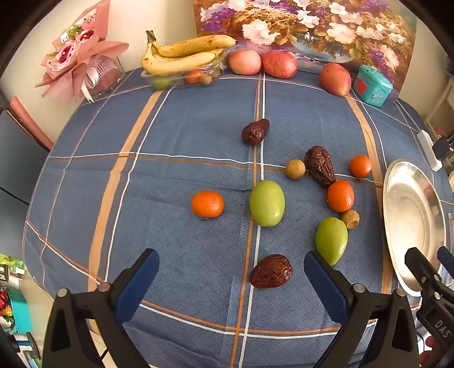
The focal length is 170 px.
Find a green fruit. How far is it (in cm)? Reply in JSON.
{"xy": [267, 201], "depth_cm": 17.6}
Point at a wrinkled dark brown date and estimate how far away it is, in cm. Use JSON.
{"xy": [273, 271], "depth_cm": 15.6}
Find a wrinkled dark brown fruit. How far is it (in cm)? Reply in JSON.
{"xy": [252, 134], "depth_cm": 21.8}
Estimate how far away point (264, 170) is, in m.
0.225
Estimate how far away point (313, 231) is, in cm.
19.0
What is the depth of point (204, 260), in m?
0.187
